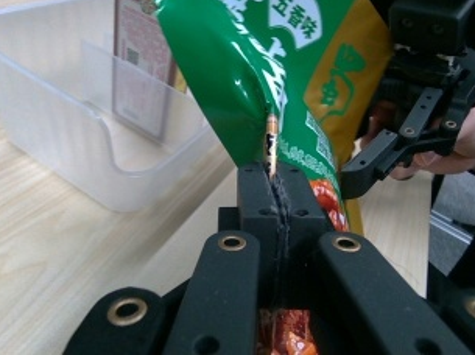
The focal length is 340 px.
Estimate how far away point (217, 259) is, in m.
0.06
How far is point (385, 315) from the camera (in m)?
0.05
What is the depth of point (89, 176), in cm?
22.3
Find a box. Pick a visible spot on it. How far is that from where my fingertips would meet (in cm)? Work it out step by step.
Where the fingertips would meet: pixel (267, 190), depth ~ 11.4 cm
Box: pixel (42, 42), depth ~ 25.9 cm
Forward = object depth - fingertip depth = 25.9 - 11.4 = 14.5 cm
Right of the fingertips ~ -16.0 cm
Down from the fingertips ~ -10.4 cm
Distance = sqrt(forward**2 + right**2 + down**2) = sqrt(14.5**2 + (-16.0)**2 + (-10.4)**2) = 24.0 cm
